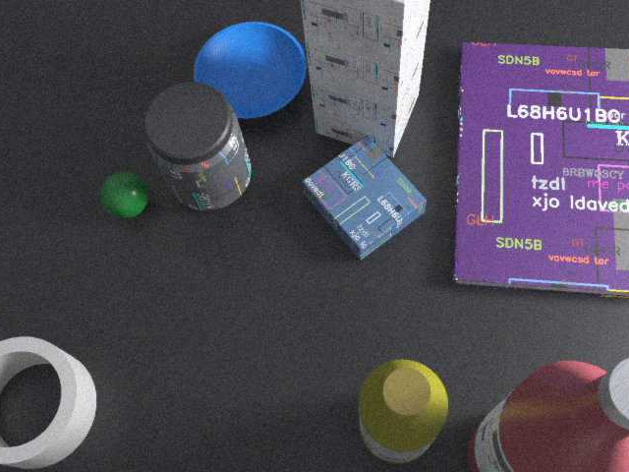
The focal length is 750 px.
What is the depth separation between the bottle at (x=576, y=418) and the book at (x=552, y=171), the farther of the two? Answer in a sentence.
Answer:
Relative to the camera, the book at (x=552, y=171) is deeper than the bottle at (x=576, y=418) by 300 millimetres.
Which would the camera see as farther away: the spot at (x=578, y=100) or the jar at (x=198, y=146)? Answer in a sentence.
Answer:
Measured from the camera, the farther of the spot at (x=578, y=100) and the jar at (x=198, y=146) is the spot at (x=578, y=100).
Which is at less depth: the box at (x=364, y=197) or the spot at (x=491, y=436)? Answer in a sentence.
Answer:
Of the box at (x=364, y=197) and the spot at (x=491, y=436), the camera is closer to the spot at (x=491, y=436).
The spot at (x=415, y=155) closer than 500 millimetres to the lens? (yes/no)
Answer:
No
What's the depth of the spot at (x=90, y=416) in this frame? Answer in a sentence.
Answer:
From the lens, the spot at (x=90, y=416) is about 632 millimetres away.
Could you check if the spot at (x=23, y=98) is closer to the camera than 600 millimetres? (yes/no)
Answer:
No
